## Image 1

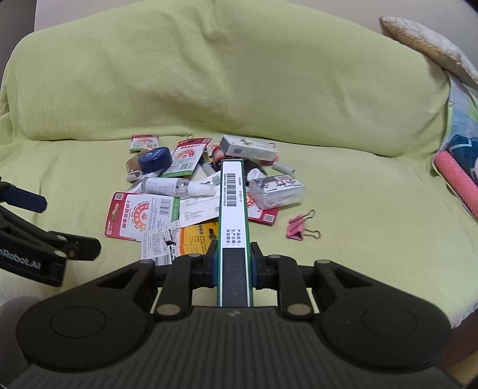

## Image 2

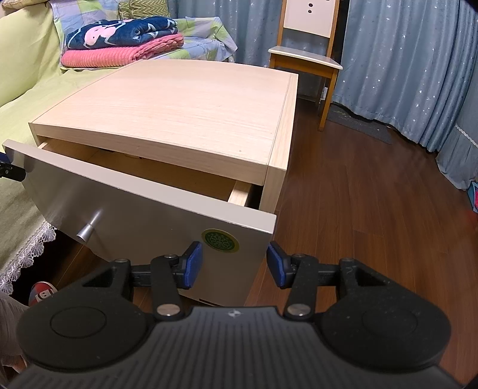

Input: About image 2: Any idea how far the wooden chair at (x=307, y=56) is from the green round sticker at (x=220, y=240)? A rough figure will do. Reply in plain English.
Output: Around 41 inches.
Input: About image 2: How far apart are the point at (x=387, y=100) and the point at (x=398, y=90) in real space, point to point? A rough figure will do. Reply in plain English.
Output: About 4 inches, straight-line.
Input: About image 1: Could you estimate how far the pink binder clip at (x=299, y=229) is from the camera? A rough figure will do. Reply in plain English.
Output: Maybe 12 inches.
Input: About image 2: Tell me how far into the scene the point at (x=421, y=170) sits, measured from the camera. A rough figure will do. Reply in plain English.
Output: Somewhere near 41 inches.
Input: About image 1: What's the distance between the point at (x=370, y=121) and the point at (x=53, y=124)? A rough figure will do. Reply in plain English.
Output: Looks like 39 inches.
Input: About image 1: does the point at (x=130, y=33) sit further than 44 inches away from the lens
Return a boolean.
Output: False
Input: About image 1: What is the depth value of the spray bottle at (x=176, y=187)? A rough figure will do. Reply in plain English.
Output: The camera is 13 inches from the spray bottle at (x=176, y=187).
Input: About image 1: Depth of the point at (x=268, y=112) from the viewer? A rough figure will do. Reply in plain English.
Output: It's about 21 inches away.
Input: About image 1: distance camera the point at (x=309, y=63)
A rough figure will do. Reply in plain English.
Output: I'd say 18 inches.
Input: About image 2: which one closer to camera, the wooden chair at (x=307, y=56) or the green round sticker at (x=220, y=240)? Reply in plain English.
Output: Closer: the green round sticker
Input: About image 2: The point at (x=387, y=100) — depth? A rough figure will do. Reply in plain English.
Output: Close to 41 inches.
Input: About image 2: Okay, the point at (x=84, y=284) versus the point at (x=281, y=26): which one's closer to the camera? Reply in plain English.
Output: The point at (x=84, y=284), by the look of it.
